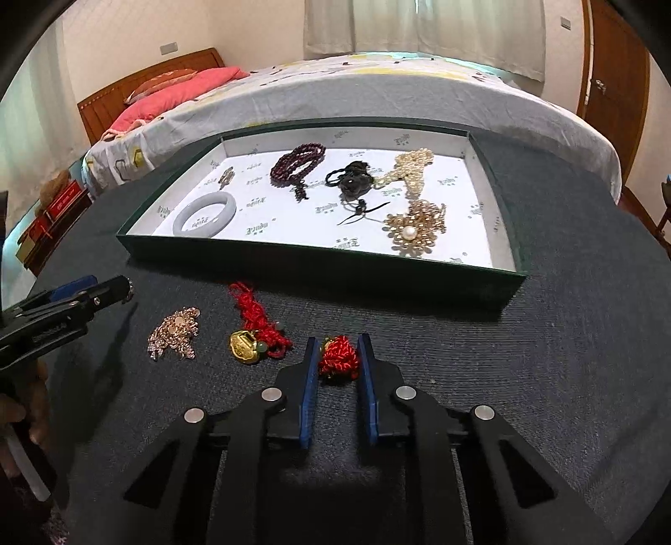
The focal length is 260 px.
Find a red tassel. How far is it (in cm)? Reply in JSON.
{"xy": [339, 357], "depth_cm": 11.6}
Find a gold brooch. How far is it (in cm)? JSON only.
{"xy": [414, 229], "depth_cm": 16.1}
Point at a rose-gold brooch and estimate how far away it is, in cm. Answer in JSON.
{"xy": [174, 332], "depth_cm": 14.1}
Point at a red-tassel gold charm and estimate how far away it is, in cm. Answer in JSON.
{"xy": [256, 331], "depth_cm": 13.3}
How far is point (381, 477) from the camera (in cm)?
8.8
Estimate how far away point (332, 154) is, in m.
0.271
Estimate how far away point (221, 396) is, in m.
0.119
